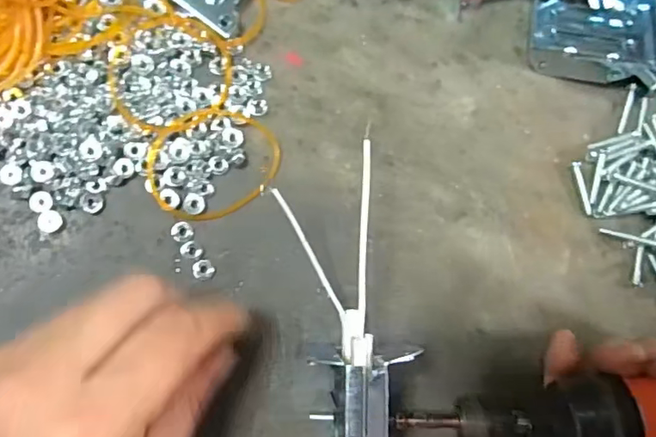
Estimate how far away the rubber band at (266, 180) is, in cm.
24.2
